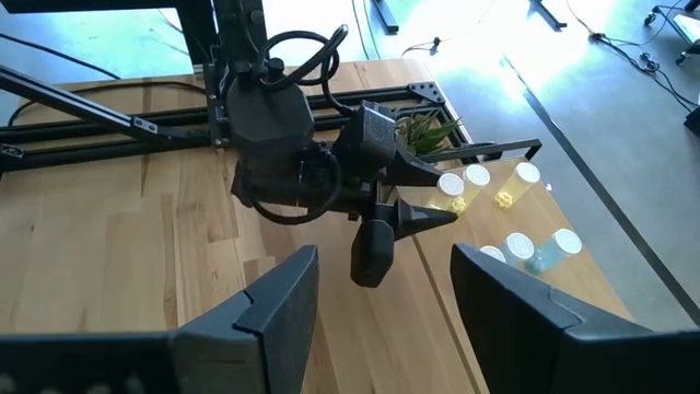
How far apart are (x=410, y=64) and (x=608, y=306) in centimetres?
59.3

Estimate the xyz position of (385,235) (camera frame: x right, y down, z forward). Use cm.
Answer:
(2.4, 3.3, 30.2)

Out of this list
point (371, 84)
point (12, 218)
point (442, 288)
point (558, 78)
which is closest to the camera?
point (442, 288)

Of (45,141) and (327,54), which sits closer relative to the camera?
(327,54)

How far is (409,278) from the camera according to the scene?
51.8 cm

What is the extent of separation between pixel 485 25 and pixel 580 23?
82.4 centimetres

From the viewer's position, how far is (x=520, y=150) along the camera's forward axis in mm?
470

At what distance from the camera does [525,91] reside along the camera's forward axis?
2177mm

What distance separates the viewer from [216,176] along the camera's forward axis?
22.24 inches

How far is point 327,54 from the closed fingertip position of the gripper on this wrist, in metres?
0.205

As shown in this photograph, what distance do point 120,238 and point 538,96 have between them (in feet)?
7.562

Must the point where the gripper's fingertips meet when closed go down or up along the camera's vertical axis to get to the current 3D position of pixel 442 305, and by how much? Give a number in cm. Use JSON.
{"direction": "down", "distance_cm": 9.1}

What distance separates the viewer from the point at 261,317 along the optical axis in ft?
0.205

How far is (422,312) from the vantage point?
0.494 meters

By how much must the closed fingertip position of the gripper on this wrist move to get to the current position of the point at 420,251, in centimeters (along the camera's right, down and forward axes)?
(5.8, 4.0, 27.7)

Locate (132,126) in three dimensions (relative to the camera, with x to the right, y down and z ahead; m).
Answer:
(-0.330, -0.104, 0.517)

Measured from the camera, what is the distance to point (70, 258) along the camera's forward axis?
0.465 m

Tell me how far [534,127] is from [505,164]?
5.862 feet

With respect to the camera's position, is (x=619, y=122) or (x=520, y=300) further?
(x=619, y=122)

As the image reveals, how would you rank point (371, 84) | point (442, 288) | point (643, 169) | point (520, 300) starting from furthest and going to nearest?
point (643, 169) > point (371, 84) > point (442, 288) > point (520, 300)

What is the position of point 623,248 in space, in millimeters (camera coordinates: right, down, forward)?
(1243, 242, 1639)

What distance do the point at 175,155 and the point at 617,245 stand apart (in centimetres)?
187.6

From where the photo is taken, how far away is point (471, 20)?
252.7 centimetres

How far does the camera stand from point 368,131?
303mm

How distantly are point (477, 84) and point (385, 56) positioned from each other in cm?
58.5

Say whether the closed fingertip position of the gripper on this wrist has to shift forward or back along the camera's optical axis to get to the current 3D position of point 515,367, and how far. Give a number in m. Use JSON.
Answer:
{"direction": "back", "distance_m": 0.036}
